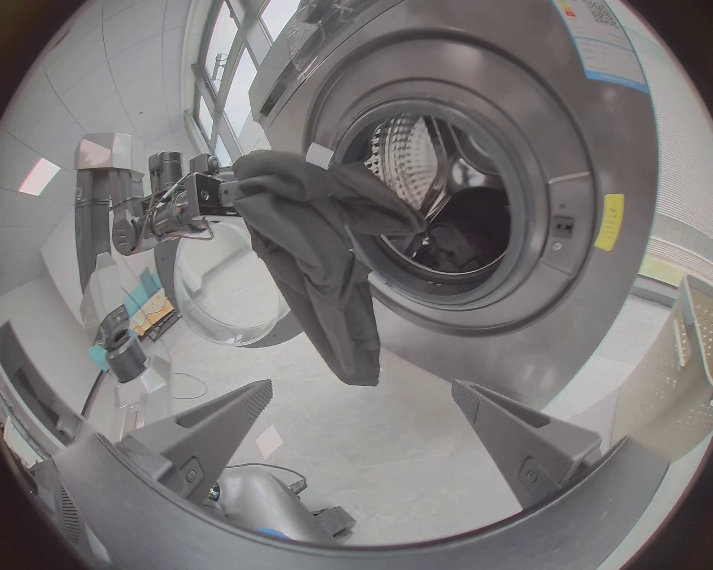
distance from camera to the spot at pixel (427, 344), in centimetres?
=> roughly 43.5 centimetres
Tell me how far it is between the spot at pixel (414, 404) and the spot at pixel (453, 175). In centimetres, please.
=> roughly 61.3 centimetres
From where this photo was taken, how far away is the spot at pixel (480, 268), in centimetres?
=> roughly 31.0 centimetres
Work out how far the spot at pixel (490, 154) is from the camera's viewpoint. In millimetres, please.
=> roughly 141 millimetres
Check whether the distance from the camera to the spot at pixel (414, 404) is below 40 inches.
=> yes
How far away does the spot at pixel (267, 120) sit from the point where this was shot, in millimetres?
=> roughly 302 millimetres
